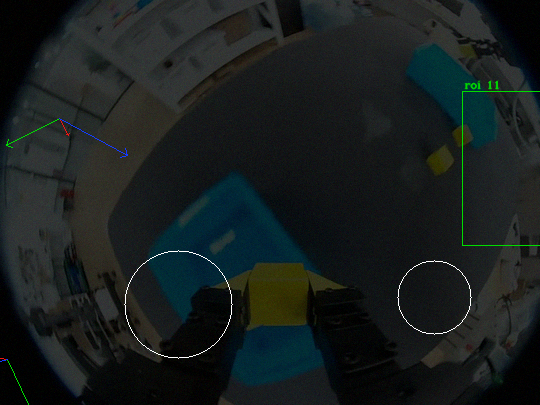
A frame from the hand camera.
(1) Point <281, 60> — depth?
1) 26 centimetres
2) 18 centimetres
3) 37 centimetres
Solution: 1
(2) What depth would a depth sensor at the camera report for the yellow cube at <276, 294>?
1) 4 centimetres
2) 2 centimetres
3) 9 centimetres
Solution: 3
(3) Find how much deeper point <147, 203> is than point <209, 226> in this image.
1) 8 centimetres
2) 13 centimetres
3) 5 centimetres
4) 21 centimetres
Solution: 3
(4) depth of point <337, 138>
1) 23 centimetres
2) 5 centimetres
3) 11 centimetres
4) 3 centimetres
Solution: 1
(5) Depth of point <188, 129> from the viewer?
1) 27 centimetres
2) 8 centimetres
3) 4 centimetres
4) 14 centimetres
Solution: 1
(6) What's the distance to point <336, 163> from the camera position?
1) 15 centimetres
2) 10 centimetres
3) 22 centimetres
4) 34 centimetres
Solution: 3
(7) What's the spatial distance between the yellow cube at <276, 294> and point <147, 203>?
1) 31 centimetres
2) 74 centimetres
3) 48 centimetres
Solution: 1
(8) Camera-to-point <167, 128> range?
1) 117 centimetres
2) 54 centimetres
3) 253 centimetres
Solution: 1
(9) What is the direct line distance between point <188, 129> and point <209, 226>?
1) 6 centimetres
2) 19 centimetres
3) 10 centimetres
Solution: 2
